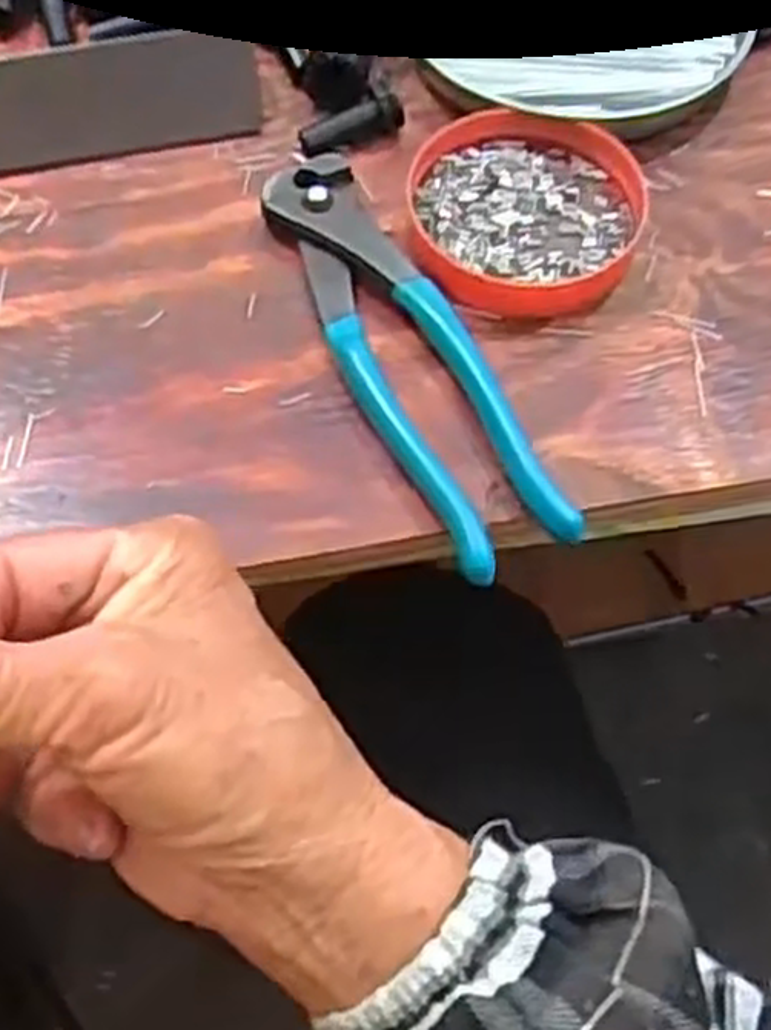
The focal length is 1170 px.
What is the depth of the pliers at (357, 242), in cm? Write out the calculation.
Edges: (319, 154), (558, 540)
Actual size parallel to the image plane ≈ 14.4 cm
Size in pixels = √((558 − 319)² + (540 − 154)²) = 454 px
Depth = focal length × actual size ÷ size in pixels = 1170 × 14.4 ÷ 454 = 37.1 cm
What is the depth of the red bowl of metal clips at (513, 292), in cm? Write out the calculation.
Edges: (405, 205), (650, 205)
Actual size parallel to the image plane ≈ 8.3 cm
Size in pixels = 650 − 405 = 245 px
Depth = focal length × actual size ÷ size in pixels = 1170 × 8.3 ÷ 245 = 39.6 cm
